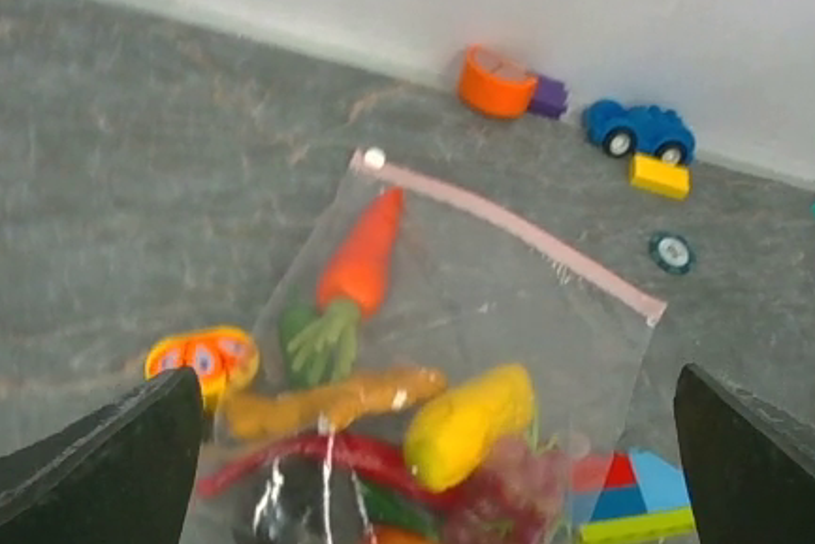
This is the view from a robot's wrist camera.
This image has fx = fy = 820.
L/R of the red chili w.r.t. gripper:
left
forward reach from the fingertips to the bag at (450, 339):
0.24 meters
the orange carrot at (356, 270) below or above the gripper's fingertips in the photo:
above
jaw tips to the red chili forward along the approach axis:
0.12 meters
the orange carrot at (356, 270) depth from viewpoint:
0.51 meters
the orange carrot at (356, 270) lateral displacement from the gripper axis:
left by 0.05 meters
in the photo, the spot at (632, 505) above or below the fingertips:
below
